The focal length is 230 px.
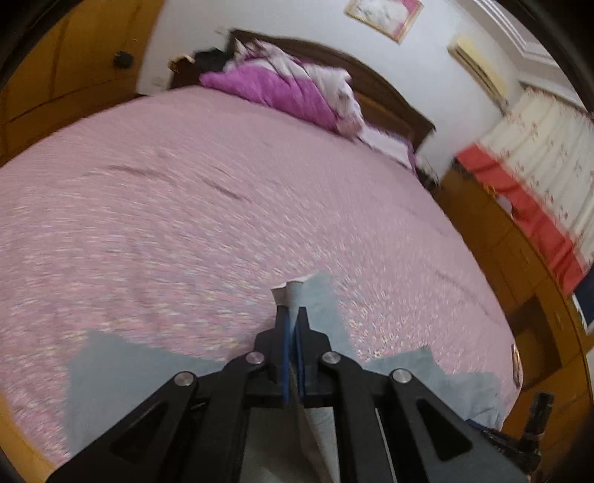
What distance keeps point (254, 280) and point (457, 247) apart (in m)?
0.797

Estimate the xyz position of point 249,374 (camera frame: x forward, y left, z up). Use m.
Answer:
(0.069, 0.013, -0.041)

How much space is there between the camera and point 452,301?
1.252 feet

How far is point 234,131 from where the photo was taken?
21.16 inches

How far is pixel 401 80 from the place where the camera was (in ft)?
4.565

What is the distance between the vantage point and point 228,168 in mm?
373

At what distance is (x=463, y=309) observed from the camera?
37.9cm

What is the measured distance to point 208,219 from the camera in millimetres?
267

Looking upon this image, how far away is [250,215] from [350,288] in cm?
16.4

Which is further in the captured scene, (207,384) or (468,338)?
(468,338)

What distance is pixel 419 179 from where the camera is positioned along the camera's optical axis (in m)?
1.639

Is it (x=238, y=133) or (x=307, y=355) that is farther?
(x=238, y=133)

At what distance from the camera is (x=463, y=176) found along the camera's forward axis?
1.622m

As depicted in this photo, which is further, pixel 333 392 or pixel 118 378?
pixel 118 378

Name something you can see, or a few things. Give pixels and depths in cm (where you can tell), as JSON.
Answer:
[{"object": "dark headboard", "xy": [390, 108], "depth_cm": 153.9}, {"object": "pant leg", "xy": [297, 292]}]

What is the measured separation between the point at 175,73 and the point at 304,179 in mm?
1556

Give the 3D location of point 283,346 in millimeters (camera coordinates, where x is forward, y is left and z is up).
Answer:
(87, 2, -37)

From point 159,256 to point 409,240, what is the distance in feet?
1.637
